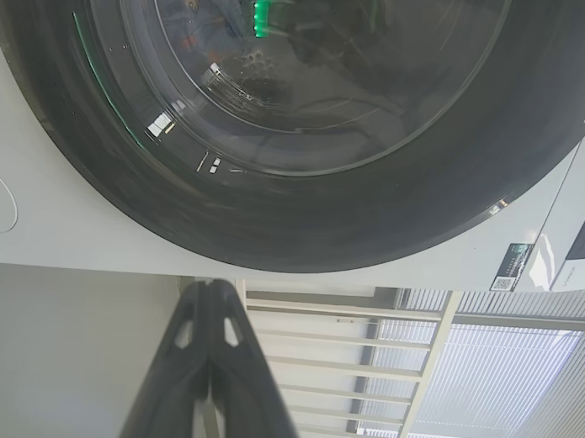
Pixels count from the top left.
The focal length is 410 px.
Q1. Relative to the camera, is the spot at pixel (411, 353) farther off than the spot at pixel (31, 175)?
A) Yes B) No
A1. A

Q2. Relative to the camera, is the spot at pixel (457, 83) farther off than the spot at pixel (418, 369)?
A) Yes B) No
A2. B

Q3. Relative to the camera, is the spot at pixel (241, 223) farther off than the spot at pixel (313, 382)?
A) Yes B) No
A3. B

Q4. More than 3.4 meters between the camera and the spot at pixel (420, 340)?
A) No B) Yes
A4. A

